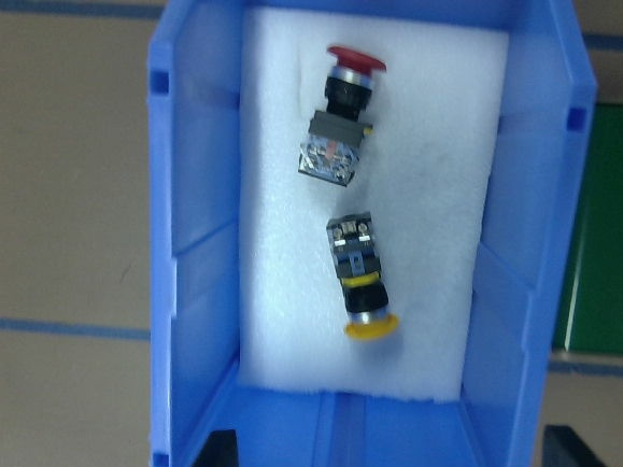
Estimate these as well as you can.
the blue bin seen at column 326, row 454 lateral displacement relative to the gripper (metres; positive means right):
-0.03
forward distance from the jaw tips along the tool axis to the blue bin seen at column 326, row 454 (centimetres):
14
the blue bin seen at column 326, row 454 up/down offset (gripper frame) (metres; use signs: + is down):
0.08
